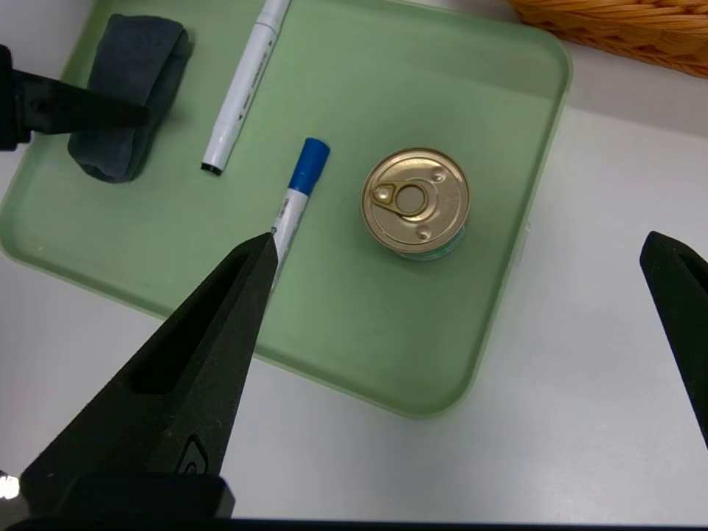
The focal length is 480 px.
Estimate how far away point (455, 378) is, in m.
0.30
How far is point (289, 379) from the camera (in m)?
0.32
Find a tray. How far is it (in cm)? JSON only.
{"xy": [394, 74], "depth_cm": 34.4}
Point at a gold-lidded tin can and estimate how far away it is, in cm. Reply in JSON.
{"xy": [417, 192], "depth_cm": 28.9}
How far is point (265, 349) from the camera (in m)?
0.32
